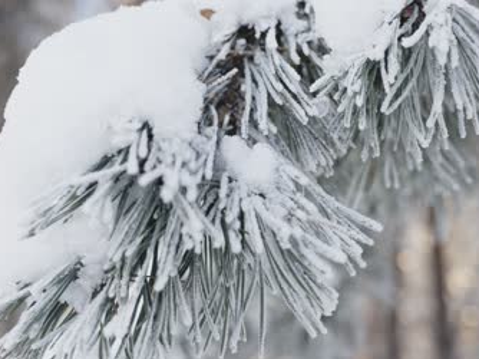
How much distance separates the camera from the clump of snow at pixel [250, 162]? 0.35 meters
